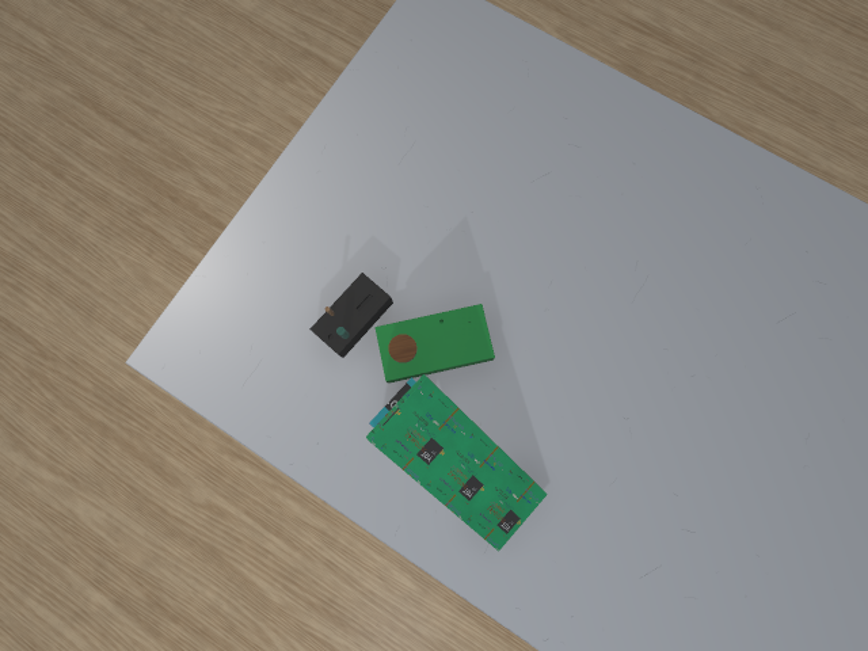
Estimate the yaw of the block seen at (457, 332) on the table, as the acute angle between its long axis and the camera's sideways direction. 12 degrees
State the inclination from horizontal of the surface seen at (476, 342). 0 degrees
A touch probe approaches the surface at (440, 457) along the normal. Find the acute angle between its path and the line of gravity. 30 degrees
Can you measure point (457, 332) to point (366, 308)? 127 mm
